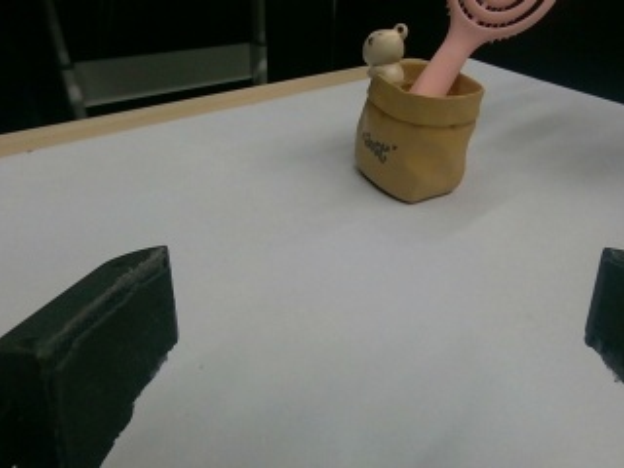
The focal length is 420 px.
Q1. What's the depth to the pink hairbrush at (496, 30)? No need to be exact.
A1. 27 centimetres

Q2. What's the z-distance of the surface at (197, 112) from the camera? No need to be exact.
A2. 47 centimetres

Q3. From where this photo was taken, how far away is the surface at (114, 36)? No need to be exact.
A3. 152 centimetres

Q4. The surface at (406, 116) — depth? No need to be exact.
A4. 26 centimetres

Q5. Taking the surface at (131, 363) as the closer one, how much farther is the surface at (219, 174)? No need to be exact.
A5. 24 centimetres

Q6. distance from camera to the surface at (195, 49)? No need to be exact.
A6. 171 centimetres

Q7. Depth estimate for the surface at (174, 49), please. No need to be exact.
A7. 166 centimetres

